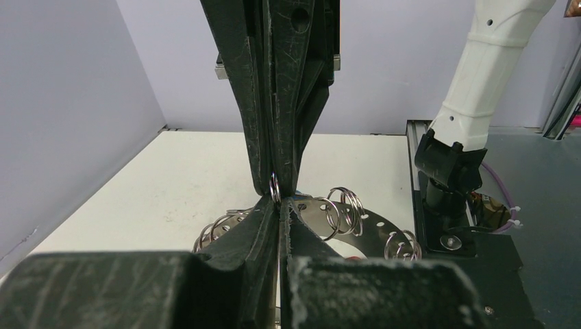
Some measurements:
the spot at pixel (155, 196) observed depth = 66.1cm
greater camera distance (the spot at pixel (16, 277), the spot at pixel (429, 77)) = the spot at pixel (429, 77)
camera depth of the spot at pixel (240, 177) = 67.3cm
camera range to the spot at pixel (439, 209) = 49.2cm
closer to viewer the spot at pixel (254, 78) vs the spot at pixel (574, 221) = the spot at pixel (254, 78)
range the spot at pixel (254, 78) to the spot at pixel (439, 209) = 45.9cm
